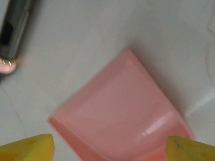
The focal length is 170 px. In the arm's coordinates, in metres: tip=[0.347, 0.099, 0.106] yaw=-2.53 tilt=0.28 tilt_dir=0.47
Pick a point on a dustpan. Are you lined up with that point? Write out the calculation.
Dustpan: at (117, 126)
Going straight down, the gripper lands at: (133, 81)
Offset right in the image ≈ -0.016 m
Offset up in the image ≈ -0.062 m
Image right, in the arm's axes = (cos(yaw), sin(yaw)) = (cos(-2.53), sin(-2.53)) = (-0.819, -0.574)
Image up, in the arm's axes = (-sin(yaw), cos(yaw)) = (0.574, -0.819)
Move = offset right * image right + offset up * image up = -0.016 * (-0.819, -0.574) + (-0.062) * (0.574, -0.819) = (-0.022, 0.060) m
New position = tip + move = (0.347, 0.099) + (-0.022, 0.060) = (0.325, 0.159) m
Length of the move = sqrt((-0.022)^2 + 0.060^2) = 0.064 m
Lined up (within 0.02 m)? 0.064 >= 0.02, so no
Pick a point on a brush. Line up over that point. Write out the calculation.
Brush: at (13, 28)
Going straight down, the gripper lands at: (133, 81)
Offset right in the image ≈ -0.115 m
Offset up in the image ≈ 0.052 m
Image right, in the arm's axes = (cos(yaw), sin(yaw)) = (cos(-2.53), sin(-2.53)) = (-0.819, -0.574)
Image up, in the arm's axes = (-sin(yaw), cos(yaw)) = (0.574, -0.819)
Move = offset right * image right + offset up * image up = -0.115 * (-0.819, -0.574) + 0.052 * (0.574, -0.819) = (0.124, 0.023) m
New position = tip + move = (0.347, 0.099) + (0.124, 0.023) = (0.471, 0.122) m
Length of the move = sqrt(0.124^2 + 0.023^2) = 0.126 m
Lined up already (within 0.02 m)? 0.126 >= 0.02, so no
